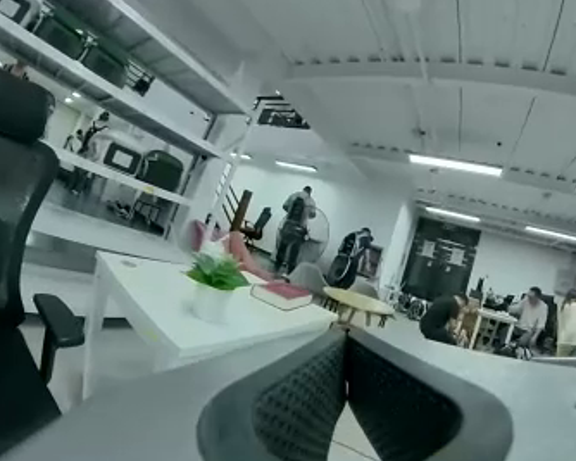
The distance between the lens and the spot at (492, 11) is 1.04 m.
The actual distance between the plant seen at (216, 275) and the spot at (563, 82) is close to 2.63 m.
The spot at (454, 218) and the spot at (392, 290) are 2.10 m apart.
Out of the plant seen at (216, 275) and the spot at (392, 290), closest to the camera is the plant seen at (216, 275).
Of the spot at (414, 246) and the spot at (411, 94), the one sitting further away is the spot at (414, 246).
The spot at (519, 47) lies at roughly 1.17 m from the camera.
From the lens, the spot at (563, 82) is about 1.11 m away.
The spot at (454, 218) lies at roughly 4.88 m from the camera.
